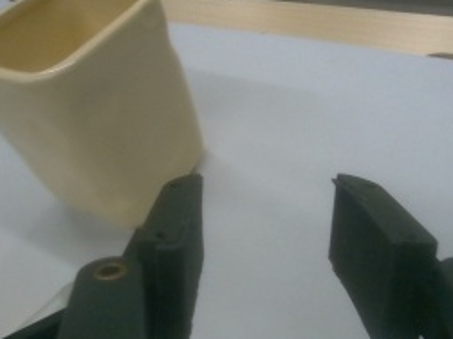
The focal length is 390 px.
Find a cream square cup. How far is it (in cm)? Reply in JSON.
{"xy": [65, 67], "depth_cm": 15.1}
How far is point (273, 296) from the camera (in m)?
0.19
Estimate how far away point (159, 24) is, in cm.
18.6
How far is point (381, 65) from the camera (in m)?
0.30
